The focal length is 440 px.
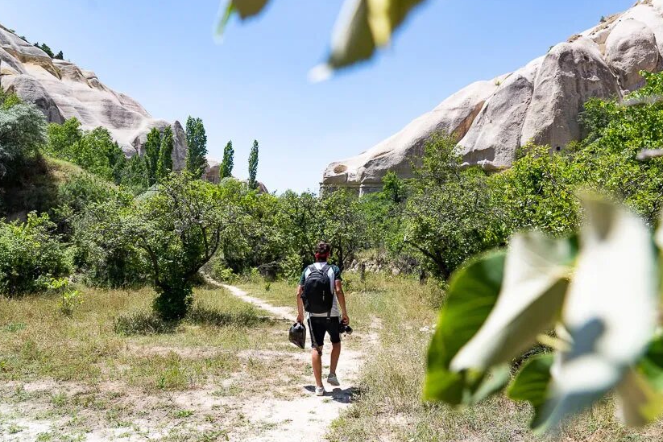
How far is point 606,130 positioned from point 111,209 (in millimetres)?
13225

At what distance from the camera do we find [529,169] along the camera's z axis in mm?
9886

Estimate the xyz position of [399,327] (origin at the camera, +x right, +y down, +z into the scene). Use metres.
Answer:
(1.43, 2.22, 9.06)

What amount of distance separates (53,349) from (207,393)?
3182 millimetres

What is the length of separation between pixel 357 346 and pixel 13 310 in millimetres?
7298

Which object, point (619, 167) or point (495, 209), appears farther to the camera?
point (495, 209)

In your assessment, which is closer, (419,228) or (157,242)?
(157,242)

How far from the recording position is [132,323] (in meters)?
8.91

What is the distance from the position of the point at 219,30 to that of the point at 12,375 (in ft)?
23.4

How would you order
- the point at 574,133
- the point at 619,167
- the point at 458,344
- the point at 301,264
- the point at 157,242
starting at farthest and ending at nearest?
the point at 574,133, the point at 301,264, the point at 157,242, the point at 619,167, the point at 458,344

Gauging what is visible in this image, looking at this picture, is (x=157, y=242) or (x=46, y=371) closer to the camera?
(x=46, y=371)

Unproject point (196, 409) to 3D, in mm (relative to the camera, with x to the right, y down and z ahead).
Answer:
(-1483, 2083, 4852)

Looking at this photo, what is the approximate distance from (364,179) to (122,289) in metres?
24.0

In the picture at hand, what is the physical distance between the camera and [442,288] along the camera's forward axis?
44.9ft

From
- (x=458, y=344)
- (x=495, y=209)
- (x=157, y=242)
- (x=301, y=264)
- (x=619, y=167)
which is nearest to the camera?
(x=458, y=344)

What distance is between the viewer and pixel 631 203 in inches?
237

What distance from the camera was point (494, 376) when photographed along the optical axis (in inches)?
10.7

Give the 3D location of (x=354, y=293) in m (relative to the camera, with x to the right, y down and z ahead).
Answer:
(0.80, 2.53, 15.22)

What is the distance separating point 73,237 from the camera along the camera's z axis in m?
17.0

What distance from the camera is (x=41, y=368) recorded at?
595 centimetres

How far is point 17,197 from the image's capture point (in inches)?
808

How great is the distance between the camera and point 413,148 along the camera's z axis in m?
33.0

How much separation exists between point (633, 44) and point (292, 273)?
28095 millimetres
